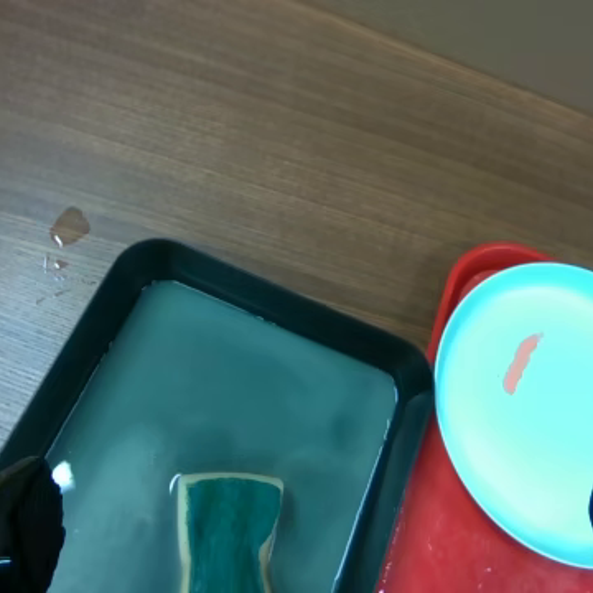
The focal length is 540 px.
Query: Measured only along the gripper's pointing direction, how far away from the fingertips is the smeared plate at pixel (x=554, y=336)? Round it.
Result: about 9 inches
Query: How far should you strafe to line up with the green sponge at pixel (x=229, y=508)? Round it.
Result: left by 2 inches
Query: In order to align with the smeared plate at pixel (x=554, y=336), should the arm translate left or right?
Result: right
Query: How far should the end effector advance along its axis to be level with the green sponge at pixel (x=229, y=508)? Round it.
Result: about 5 inches
